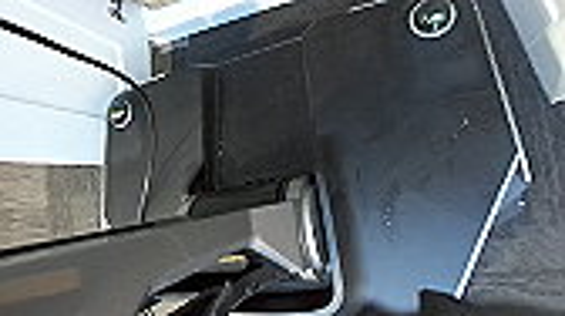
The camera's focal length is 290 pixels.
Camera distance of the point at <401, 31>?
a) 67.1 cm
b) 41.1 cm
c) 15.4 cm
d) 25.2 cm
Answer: b
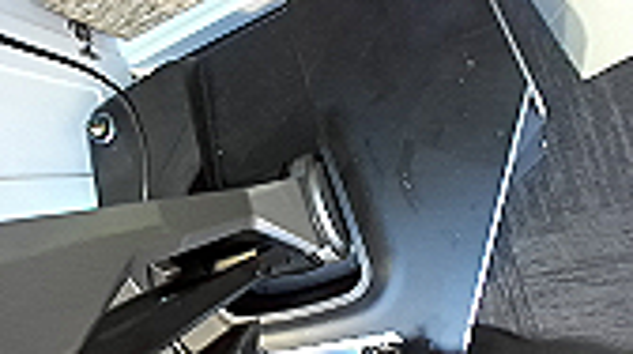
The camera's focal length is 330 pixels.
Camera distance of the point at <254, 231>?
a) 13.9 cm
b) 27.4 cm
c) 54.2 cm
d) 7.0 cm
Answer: b
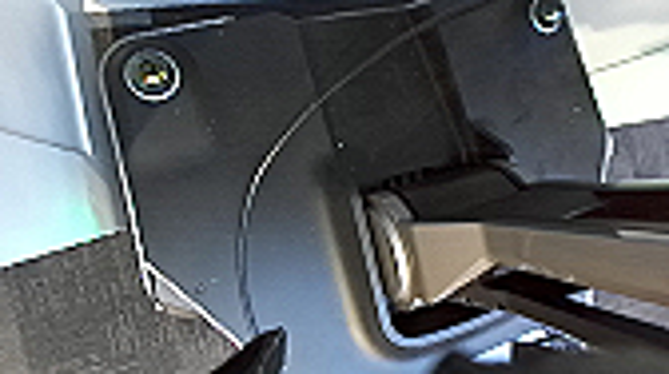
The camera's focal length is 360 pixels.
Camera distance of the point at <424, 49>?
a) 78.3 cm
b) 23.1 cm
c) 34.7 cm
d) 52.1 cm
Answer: d
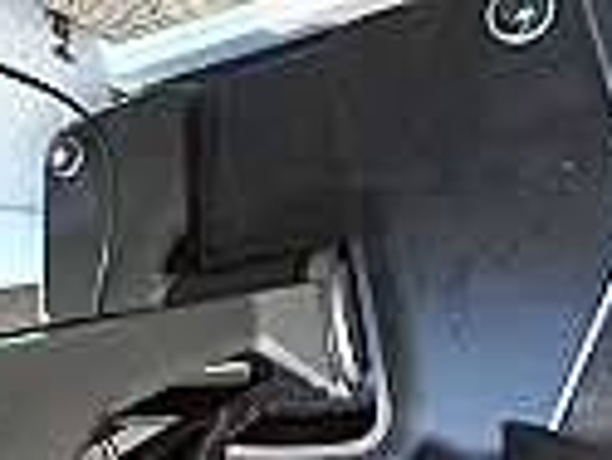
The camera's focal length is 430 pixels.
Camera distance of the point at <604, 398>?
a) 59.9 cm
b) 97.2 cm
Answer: a
